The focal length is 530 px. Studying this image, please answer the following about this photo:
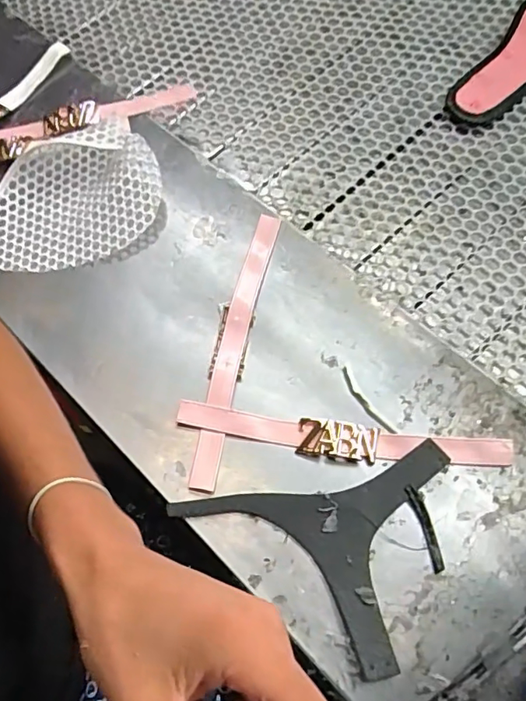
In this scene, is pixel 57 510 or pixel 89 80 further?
pixel 89 80

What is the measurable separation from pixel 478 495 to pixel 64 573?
1.012 ft

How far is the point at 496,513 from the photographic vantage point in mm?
394

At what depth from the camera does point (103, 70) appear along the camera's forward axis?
631mm

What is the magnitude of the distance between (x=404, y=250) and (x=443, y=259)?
36 mm

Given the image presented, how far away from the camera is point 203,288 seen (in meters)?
0.485

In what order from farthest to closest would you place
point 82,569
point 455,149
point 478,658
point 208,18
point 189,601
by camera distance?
point 208,18
point 455,149
point 478,658
point 82,569
point 189,601

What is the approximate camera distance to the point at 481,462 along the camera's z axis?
16.10 inches

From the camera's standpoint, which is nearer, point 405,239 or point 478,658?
point 478,658

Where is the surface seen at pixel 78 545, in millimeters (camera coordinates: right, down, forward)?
(-82, 86, 220)

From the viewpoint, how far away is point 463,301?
50.5cm

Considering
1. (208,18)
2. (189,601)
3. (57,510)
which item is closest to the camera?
(189,601)

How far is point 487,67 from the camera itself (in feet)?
2.003

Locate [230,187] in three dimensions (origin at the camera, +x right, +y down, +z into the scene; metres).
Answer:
(-0.032, -0.146, 0.519)

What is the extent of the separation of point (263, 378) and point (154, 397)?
0.092 metres

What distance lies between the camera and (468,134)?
591 millimetres

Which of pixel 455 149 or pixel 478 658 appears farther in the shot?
pixel 455 149

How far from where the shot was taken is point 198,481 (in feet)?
1.308

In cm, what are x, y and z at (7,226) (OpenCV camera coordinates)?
(-24.6, -11.6, 51.3)

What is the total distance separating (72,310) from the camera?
468mm

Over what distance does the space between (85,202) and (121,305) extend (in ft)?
0.384

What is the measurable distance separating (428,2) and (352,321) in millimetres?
431

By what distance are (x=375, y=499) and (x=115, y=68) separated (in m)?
0.541
